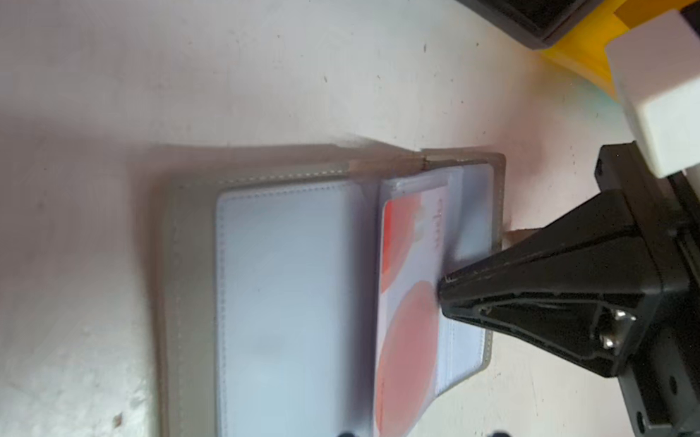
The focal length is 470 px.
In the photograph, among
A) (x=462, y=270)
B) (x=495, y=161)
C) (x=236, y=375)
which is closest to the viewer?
(x=236, y=375)

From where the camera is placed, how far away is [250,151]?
5.38 inches

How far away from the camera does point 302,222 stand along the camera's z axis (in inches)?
5.87

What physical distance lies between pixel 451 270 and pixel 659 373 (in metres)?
0.09

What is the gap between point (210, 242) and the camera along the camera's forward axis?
133mm

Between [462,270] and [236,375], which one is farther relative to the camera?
[462,270]

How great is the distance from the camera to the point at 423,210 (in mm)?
177

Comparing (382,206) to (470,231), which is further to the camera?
(470,231)

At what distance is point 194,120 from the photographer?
12.5 cm

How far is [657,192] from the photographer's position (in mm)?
167

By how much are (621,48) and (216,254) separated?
0.12 m

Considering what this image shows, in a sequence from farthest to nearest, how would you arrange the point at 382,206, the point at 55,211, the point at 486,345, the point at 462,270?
the point at 486,345 > the point at 462,270 > the point at 382,206 > the point at 55,211

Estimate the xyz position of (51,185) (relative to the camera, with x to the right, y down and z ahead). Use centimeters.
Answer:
(-6.1, -0.7, 11.0)

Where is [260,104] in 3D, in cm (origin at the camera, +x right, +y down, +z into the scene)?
(-2.4, -3.0, 13.6)

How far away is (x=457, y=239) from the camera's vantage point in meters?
0.20

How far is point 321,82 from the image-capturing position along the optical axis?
14.7 centimetres

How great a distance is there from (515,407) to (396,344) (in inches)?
5.74

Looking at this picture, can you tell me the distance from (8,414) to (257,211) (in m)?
0.07

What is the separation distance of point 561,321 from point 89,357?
0.17m

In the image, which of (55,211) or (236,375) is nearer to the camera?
(55,211)

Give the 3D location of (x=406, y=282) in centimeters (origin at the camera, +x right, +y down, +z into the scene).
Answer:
(2.2, 2.2, 17.6)

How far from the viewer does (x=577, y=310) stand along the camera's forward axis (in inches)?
7.47

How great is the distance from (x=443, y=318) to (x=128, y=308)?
12.2 centimetres
